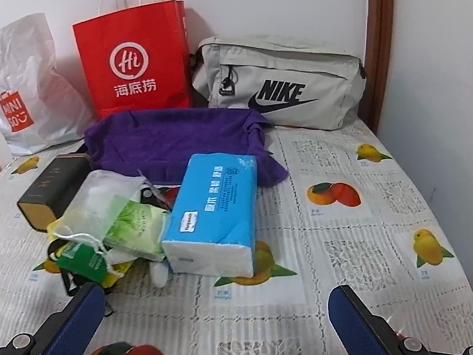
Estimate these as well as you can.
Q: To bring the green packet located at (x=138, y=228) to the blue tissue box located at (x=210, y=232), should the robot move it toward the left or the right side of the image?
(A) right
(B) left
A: A
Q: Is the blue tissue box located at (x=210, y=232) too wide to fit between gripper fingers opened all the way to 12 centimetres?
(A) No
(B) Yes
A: A
